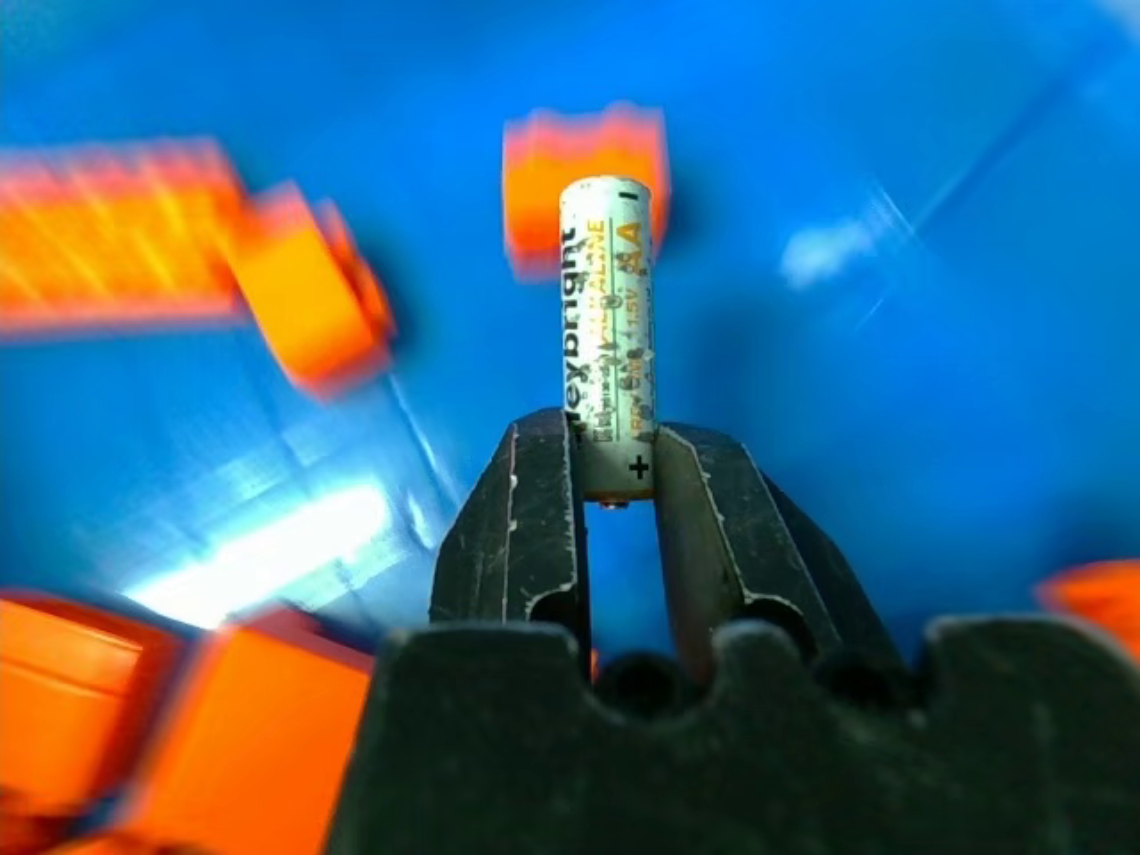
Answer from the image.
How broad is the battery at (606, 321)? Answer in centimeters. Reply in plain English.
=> The physical width of the battery at (606, 321) comes out to 1.4 centimeters.
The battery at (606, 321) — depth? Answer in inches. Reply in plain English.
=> From where the picture was taken, the battery at (606, 321) is about 4.3 inches away.
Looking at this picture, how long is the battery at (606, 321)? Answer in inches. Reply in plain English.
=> The estimate for the length of the battery at (606, 321) is 2.0 inches.
